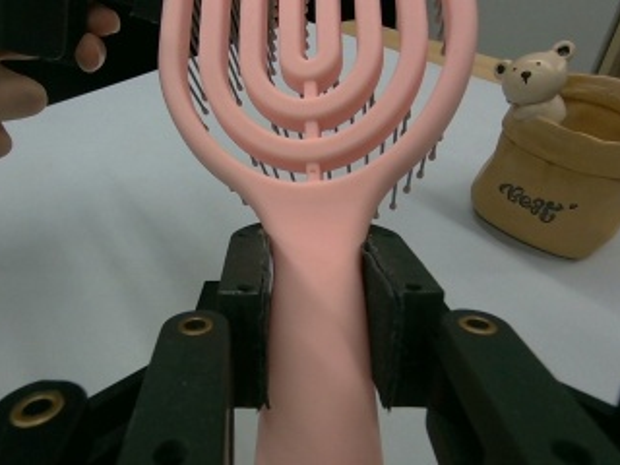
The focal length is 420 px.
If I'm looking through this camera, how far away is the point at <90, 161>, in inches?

13.9 in

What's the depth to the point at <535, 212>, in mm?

238 mm

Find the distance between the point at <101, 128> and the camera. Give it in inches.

15.6 in

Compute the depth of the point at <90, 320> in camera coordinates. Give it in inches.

9.1 in

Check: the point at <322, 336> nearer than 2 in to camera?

no

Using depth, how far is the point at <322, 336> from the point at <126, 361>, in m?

0.175 m

